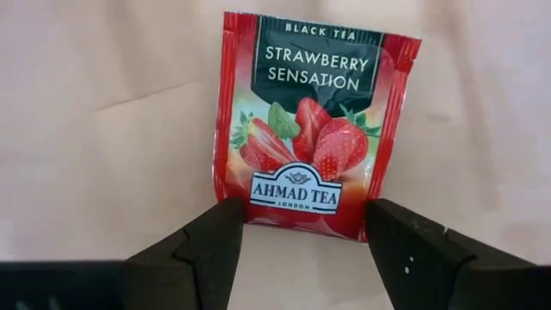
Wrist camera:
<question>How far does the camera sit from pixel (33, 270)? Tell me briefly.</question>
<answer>The depth of pixel (33, 270) is 1.3 inches.</answer>
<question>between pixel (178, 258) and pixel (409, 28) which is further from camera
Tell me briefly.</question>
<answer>From the camera's viewpoint, the farther of pixel (178, 258) and pixel (409, 28) is pixel (409, 28).</answer>
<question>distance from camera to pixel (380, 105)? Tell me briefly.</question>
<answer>The z-distance from the camera to pixel (380, 105) is 3.6 inches.</answer>
